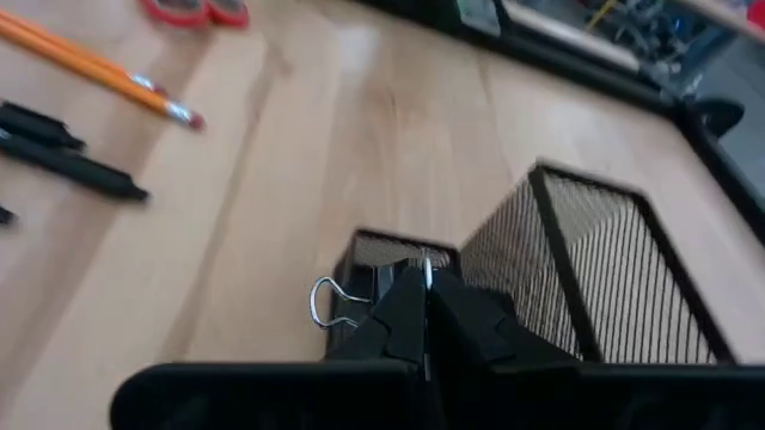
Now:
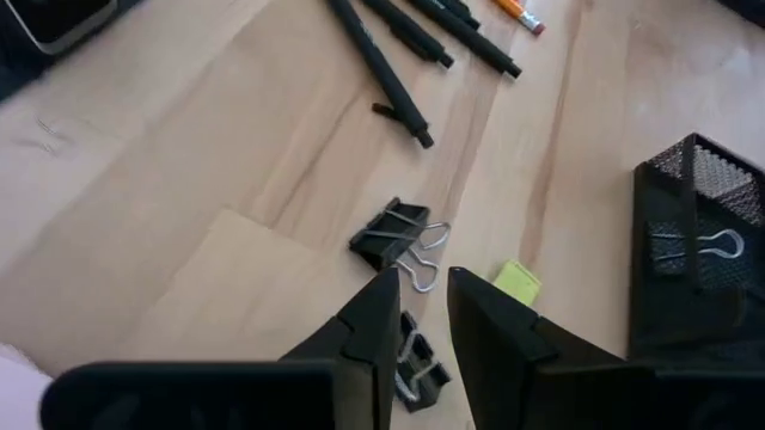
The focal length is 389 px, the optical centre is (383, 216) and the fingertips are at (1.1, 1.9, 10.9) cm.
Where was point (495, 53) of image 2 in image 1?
[103, 178]
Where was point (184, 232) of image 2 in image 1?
out of view
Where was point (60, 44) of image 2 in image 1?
out of view
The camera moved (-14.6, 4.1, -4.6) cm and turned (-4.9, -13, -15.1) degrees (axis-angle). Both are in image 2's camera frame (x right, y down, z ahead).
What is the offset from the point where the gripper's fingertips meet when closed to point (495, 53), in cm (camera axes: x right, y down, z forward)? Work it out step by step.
Match in image 1: (103, 178)
Lens distortion: small
Without the rotation = (103, 178) rotated by (4.9, 13, 15.1) degrees = (236, 97)
Disparity in x = 236 − 495 = -259 px
Pixels from centre = 236 − 383 = -147 px
Depth = (focal length × move right − pixels from centre × move ahead) / disparity = (389 × (-14.6) − (-147) × (-4.6)) / (-259) = (-5679.4 − 676.2) / (-259) = -6355.6 / (-259) = 24.5 cm
Right of the camera = (x − centre x) × depth / focal length = (495 − 383) × 24.5 / 389 = 7.1 cm
Down from the camera = (y − centre y) × depth / focal length = (53 − 216) × 24.5 / 389 = -10.3 cm
From the fingertips = (right, down, depth) − fingertips = (7.1, -10.3, 24.5) − (1.1, 1.9, 10.9) = (6.0, -12.2, 13.6) cm
Between the fingers? no
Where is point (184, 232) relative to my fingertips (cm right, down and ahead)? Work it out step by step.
Match in image 1: out of view, so can't triangulate
Depth ≈ 14.8 cm
Right of the camera = (x − centre x) × depth / focal length = (184 − 383) × 14.8 / 389 = -7.6 cm
Down from the camera = (y − centre y) × depth / focal length = (232 − 216) × 14.8 / 389 = 0.6 cm
From the fingertips = (right, down, depth) − fingertips = (-7.6, 0.6, 14.8) − (1.1, 1.9, 10.9) = (-8.7, -1.3, 3.9) cm
Between the fingers? no
